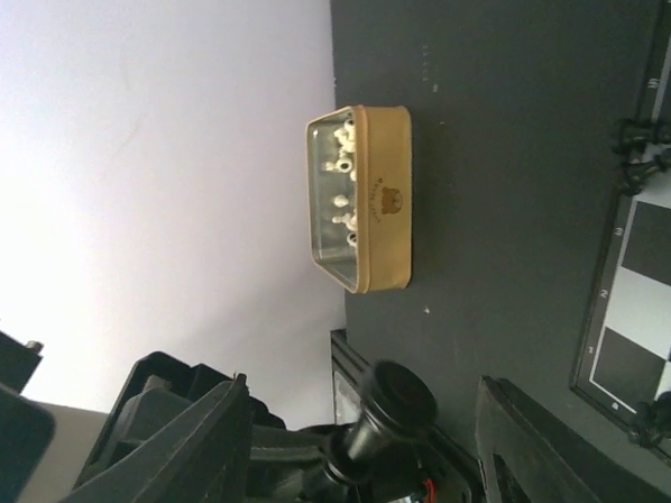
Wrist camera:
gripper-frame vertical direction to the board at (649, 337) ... down
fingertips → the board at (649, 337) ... 0.162 meters
